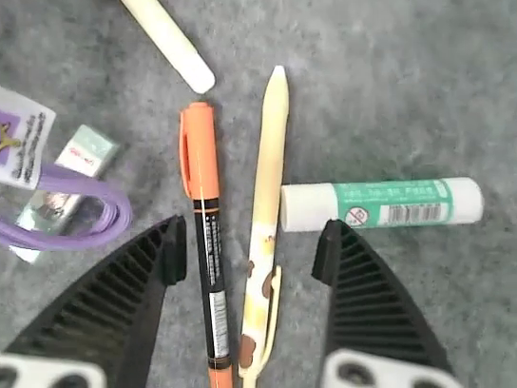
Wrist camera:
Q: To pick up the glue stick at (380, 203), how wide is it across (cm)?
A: ~1.9 centimetres.
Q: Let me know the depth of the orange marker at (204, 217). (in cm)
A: ~18.4 centimetres.
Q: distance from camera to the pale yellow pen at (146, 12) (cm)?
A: ~18.5 centimetres.
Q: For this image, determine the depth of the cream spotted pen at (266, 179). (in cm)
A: ~18.5 centimetres.
